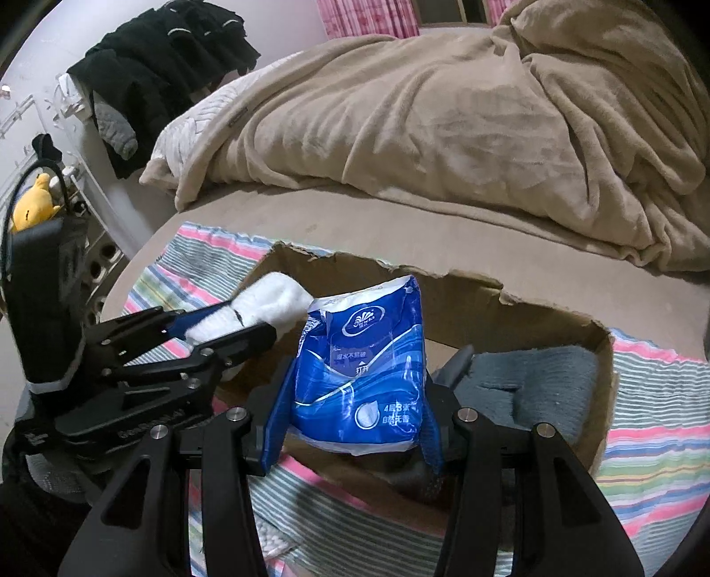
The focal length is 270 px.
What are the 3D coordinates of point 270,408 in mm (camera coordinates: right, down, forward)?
(-27, 39, 82)

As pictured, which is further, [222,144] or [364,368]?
[222,144]

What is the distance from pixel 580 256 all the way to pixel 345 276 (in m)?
0.28

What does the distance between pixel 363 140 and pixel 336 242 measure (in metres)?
0.14

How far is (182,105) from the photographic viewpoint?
1.01m

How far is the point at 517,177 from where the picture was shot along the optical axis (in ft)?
0.81

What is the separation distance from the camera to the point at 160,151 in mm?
493

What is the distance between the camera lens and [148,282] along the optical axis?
0.31 m

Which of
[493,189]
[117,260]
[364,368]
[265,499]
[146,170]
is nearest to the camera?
[364,368]

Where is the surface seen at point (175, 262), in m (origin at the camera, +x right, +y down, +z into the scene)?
(-0.256, -0.041, 0.337)

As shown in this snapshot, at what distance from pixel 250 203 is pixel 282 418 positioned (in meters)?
0.47

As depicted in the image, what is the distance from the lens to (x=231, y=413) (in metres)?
0.07

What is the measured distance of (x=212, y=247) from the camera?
34.0 centimetres

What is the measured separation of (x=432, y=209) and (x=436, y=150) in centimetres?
8.0

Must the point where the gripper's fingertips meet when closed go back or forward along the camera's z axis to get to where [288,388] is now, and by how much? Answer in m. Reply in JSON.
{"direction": "back", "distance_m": 0.031}

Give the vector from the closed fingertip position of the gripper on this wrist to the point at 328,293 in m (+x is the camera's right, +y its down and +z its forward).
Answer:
(-0.020, -0.034, 0.096)

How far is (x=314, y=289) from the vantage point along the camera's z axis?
233 mm

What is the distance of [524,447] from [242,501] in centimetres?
7.9

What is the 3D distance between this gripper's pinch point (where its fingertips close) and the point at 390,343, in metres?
0.04

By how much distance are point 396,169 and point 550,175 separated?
0.646 feet

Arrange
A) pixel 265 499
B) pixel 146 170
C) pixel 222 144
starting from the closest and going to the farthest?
pixel 265 499 → pixel 222 144 → pixel 146 170

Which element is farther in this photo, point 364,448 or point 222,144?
point 222,144

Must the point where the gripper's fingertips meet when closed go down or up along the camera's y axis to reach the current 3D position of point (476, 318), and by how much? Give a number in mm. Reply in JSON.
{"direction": "up", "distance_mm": 19}

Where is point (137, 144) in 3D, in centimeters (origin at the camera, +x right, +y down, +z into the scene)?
(-92.0, -63.2, 77.8)

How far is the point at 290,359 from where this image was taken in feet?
0.37

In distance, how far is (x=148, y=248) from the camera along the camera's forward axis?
0.52 meters

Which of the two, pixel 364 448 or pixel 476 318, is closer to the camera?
pixel 364 448
